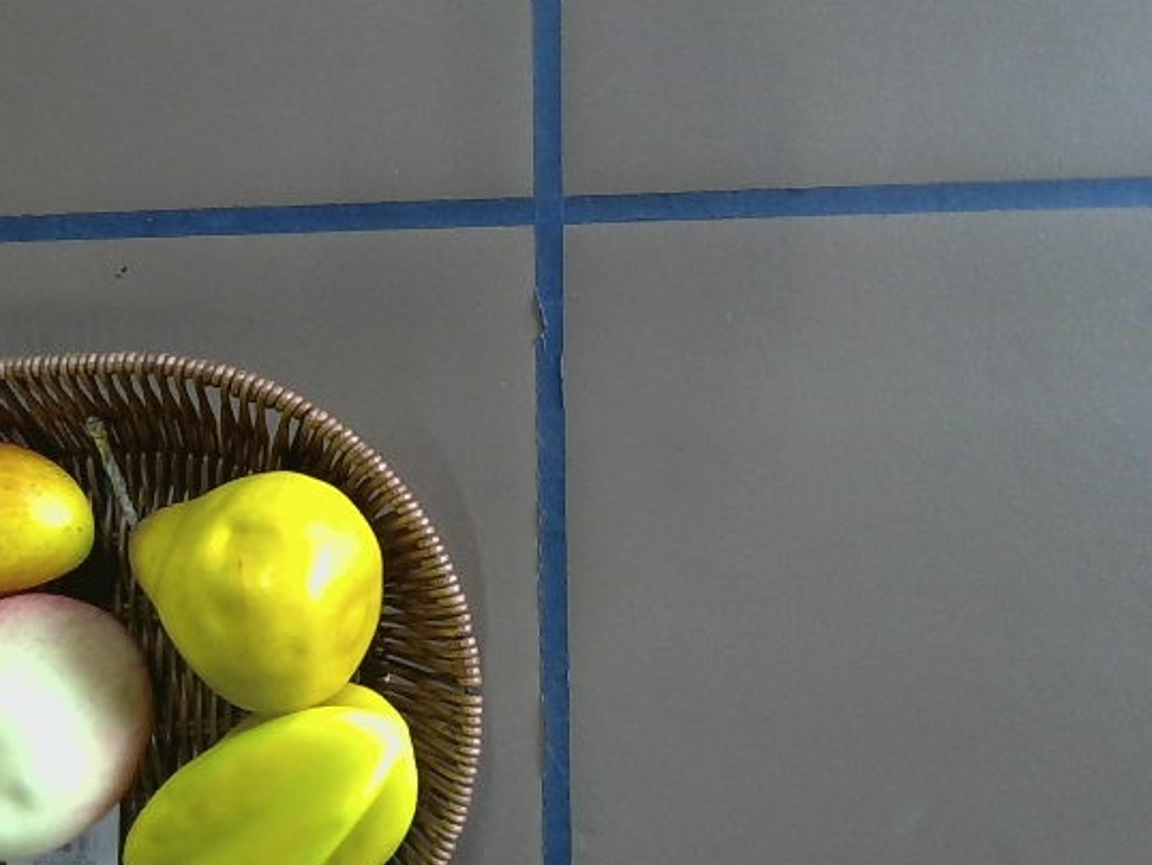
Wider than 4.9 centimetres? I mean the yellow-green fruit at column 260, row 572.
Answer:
Yes
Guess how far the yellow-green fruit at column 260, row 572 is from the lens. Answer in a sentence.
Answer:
It's roughly 28.5 centimetres from the lens.
